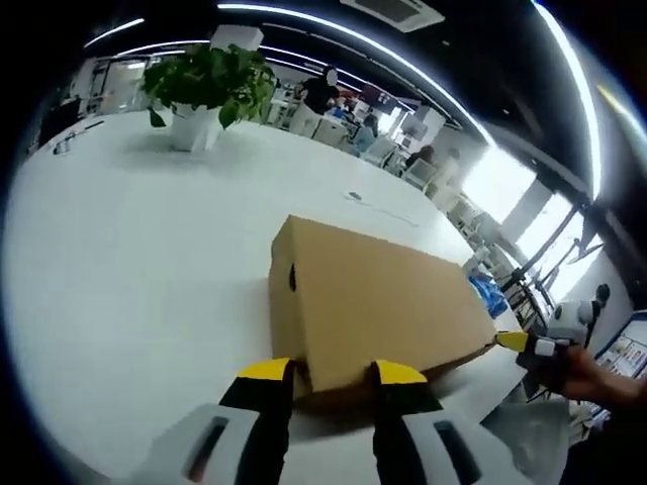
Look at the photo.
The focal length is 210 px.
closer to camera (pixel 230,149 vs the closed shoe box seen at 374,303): the closed shoe box seen at 374,303
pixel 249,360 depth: 172 millimeters
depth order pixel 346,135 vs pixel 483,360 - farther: pixel 346,135
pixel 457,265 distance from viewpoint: 281 millimeters
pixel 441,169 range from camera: 2800 millimeters
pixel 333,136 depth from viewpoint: 2580 millimeters
